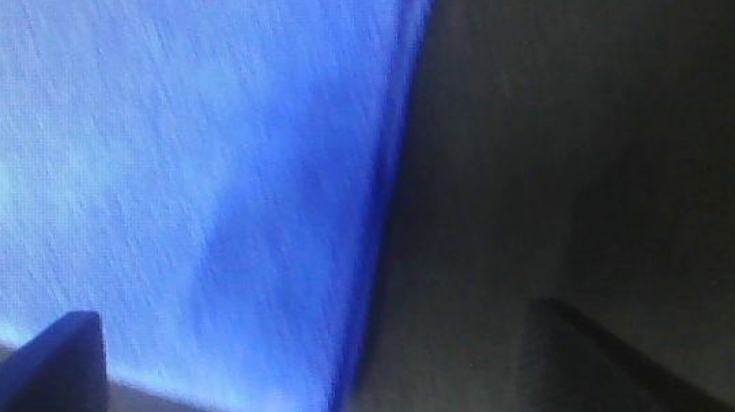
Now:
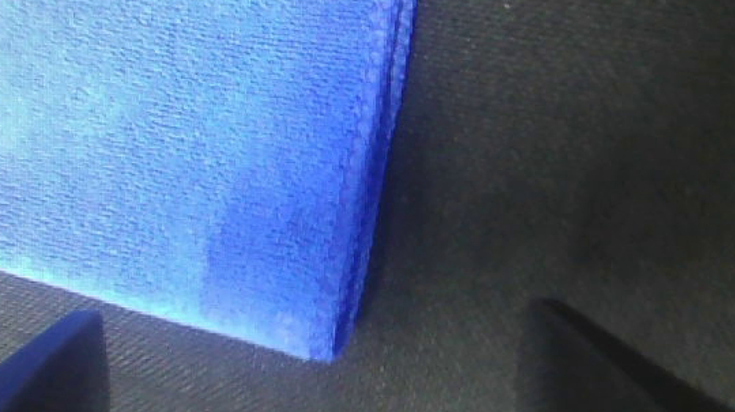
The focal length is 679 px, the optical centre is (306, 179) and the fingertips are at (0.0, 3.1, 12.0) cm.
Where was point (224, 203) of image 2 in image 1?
[212, 275]
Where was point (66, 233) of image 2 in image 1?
[49, 299]
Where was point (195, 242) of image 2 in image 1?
[182, 316]
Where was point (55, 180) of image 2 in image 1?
[37, 247]
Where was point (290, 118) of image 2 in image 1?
[276, 183]
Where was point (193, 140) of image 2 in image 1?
[180, 211]
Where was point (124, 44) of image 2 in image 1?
[106, 114]
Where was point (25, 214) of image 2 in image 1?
[7, 279]
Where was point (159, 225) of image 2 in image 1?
[146, 296]
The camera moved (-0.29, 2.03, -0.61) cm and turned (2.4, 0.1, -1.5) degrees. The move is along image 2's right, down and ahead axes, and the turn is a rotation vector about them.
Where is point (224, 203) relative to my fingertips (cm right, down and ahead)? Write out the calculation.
Match in image 1: (212, 275)
Lens distortion: small
Corrected for the turn = (212, 275) rotated by (-2.4, -0.1, 1.5) degrees = (207, 302)
Parallax in y = 302 - 203 = 99 px
Pixels from centre = 302 - 179 = 123 px
Depth = (focal length × move down - pixels from centre × move ahead) / parallax = (679 × 2.03 - 123 × (-0.61)) / 99 = (1378.37 - (-75.03)) / 99 = 1453.4 / 99 = 14.7 cm
Right of the camera = (x - centre x) × depth / focal length = (224 - 306) × 14.7 / 679 = -1.8 cm
Down from the camera = (y - centre y) × depth / focal length = (203 - 179) × 14.7 / 679 = 0.5 cm
From the fingertips = (right, down, depth) - fingertips = (-1.8, 0.5, 14.7) - (0.0, 3.1, 12.0) = (-1.8, -2.6, 2.7) cm
Would the fingertips close on that exact spot? no
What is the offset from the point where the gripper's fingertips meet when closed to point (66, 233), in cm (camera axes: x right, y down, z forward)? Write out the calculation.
Match in image 1: (49, 299)
Lens distortion: small
Corrected for the turn = (49, 299) rotated by (-2.4, -0.1, 1.5) degrees = (42, 322)
Parallax in y = 322 - 233 = 89 px
Pixels from centre = 322 - 179 = 143 px
Depth = (focal length × move down - pixels from centre × move ahead) / parallax = (679 × 2.03 - 143 × (-0.61)) / 89 = (1378.37 - (-87.23)) / 89 = 1465.6 / 89 = 16.5 cm
Right of the camera = (x - centre x) × depth / focal length = (66 - 306) × 16.5 / 679 = -5.8 cm
Down from the camera = (y - centre y) × depth / focal length = (233 - 179) × 16.5 / 679 = 1.3 cm
From the fingertips = (right, down, depth) - fingertips = (-5.8, 1.3, 16.5) - (0.0, 3.1, 12.0) = (-5.8, -1.8, 4.5) cm
Would the fingertips close on that exact spot? no
